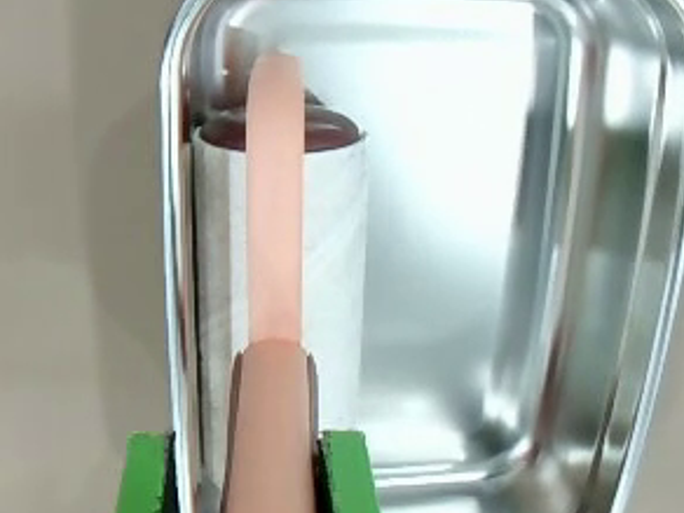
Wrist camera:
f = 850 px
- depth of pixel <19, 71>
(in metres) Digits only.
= 0.220
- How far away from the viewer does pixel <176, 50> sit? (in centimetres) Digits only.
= 17.0
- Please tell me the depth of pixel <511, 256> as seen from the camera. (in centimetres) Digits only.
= 26.2
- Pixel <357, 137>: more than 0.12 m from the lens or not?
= yep
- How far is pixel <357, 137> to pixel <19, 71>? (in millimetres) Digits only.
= 97
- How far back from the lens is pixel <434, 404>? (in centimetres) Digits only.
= 27.8
